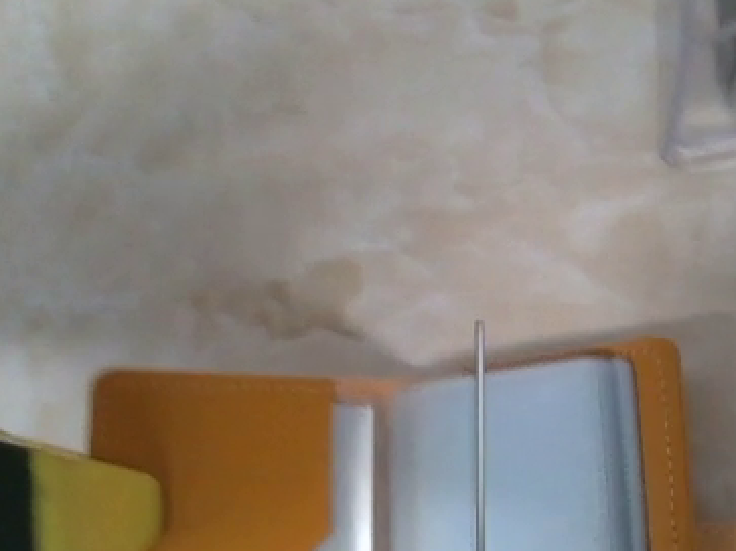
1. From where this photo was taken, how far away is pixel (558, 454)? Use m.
0.171 m
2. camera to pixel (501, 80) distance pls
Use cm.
24.6 cm
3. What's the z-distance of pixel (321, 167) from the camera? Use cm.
28.0 cm
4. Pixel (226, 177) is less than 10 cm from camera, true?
No
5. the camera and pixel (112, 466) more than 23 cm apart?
No
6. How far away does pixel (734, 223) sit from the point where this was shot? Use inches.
7.4 in
